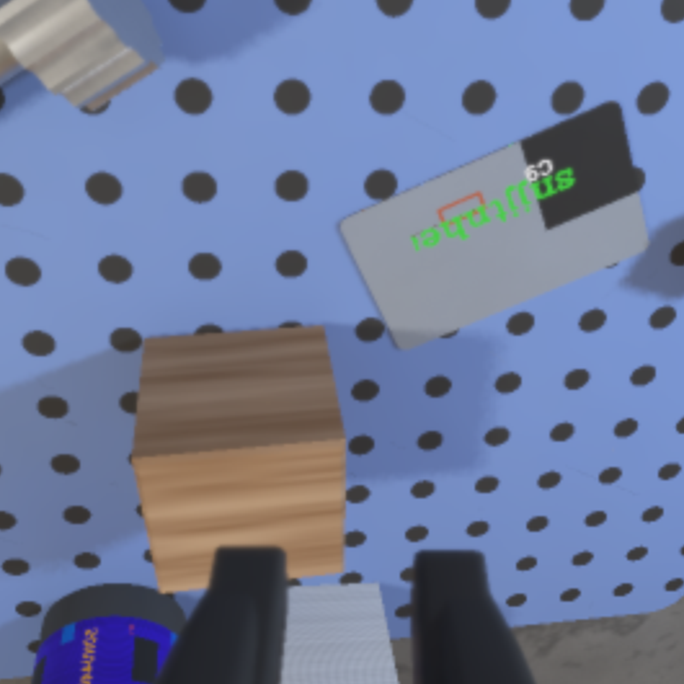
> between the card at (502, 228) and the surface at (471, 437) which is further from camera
surface at (471, 437)
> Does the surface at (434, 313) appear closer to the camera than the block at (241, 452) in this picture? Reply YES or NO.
NO.
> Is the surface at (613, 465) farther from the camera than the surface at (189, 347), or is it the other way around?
surface at (613, 465)
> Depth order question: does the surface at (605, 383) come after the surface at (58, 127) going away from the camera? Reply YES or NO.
YES.
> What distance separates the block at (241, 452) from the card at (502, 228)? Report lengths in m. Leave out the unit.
0.103
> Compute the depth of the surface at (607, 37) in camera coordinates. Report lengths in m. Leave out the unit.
0.214
